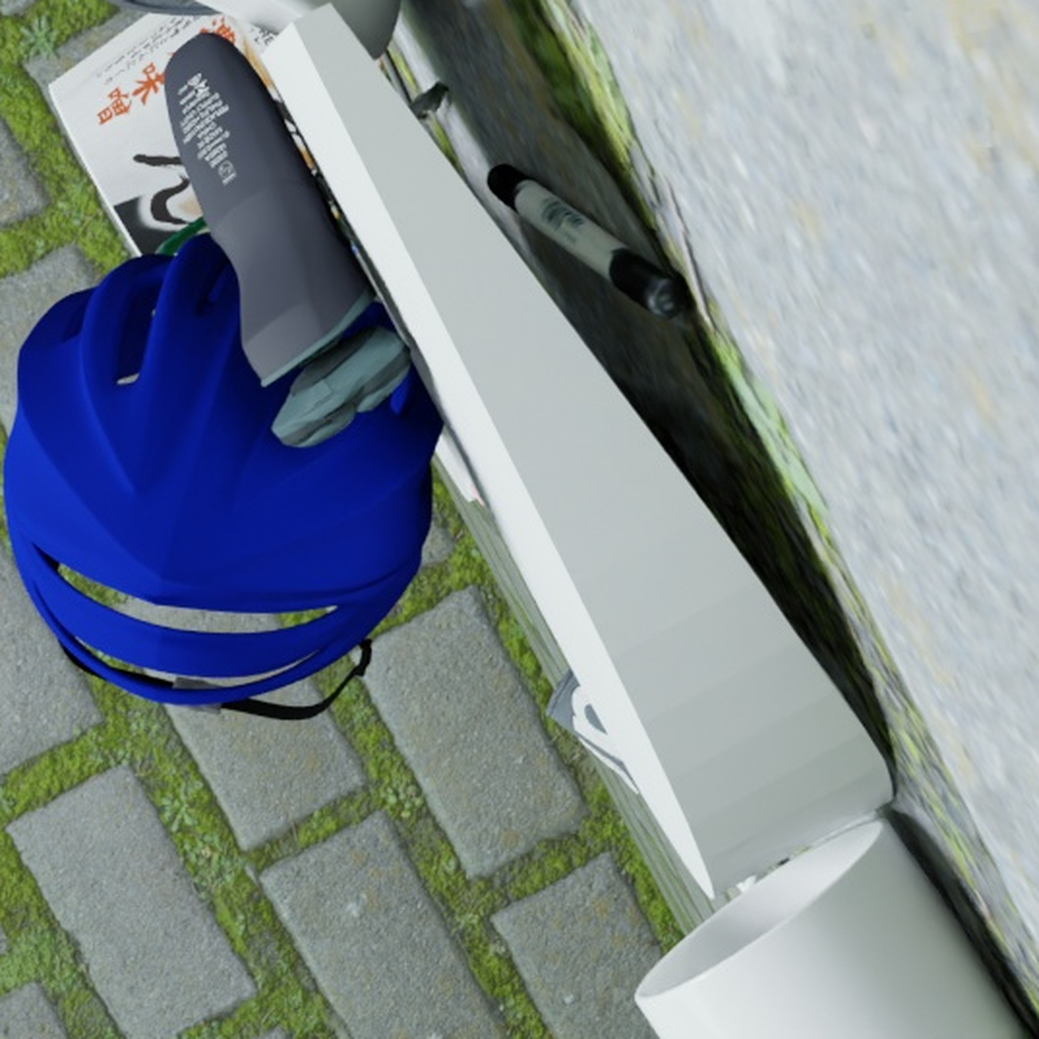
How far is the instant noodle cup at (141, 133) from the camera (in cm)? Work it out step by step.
Opposite edges: (84, 170), (270, 38)
Physical size ≈ 9.4 cm
Size in the image = √((270 - 84)² + (170 - 38)²) = 228 px
Focal length ≈ 1780 px
Depth = focal length × physical size / size in the image = 1780 × 9.4 / 228 = 73.4 cm
